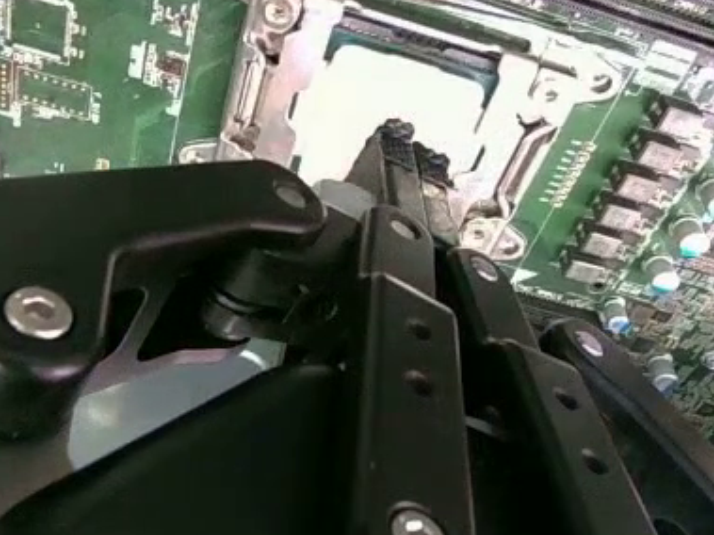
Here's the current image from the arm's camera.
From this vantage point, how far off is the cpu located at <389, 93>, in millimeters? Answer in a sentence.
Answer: That's 183mm.
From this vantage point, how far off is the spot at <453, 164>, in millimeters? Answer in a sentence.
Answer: That's 196mm.
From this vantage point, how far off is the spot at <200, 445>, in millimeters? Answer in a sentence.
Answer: That's 72mm.
